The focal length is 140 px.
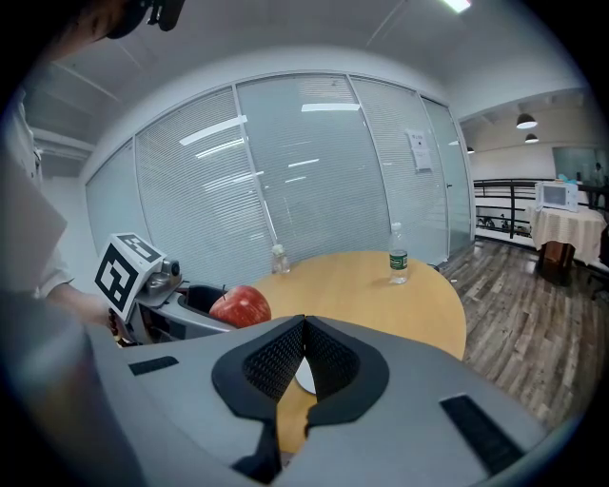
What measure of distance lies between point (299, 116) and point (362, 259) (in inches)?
46.73

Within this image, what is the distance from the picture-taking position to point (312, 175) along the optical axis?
1.042m

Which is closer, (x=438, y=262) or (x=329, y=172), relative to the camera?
(x=329, y=172)

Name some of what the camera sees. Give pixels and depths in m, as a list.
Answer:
- red apple [241,307]: 0.141 m
- round wooden table [408,309]: 0.351 m

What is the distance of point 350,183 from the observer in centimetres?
110.7

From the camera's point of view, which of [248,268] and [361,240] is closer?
[248,268]

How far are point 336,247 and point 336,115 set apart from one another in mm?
1159

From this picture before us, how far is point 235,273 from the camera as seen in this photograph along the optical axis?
1067 millimetres

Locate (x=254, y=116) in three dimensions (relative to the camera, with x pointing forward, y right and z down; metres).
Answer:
(0.869, -0.404, -1.013)

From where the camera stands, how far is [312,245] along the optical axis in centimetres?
114.6

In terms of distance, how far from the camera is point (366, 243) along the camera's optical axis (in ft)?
4.057

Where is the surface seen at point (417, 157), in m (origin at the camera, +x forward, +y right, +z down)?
(1.186, 1.211, -0.956)

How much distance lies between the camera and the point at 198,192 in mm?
908

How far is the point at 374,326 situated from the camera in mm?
341

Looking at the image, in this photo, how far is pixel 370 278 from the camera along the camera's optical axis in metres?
0.577

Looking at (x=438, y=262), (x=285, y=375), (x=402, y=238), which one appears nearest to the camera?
(x=285, y=375)

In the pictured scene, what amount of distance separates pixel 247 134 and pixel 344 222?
1.042 meters

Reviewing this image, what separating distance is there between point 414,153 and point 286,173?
4.573ft
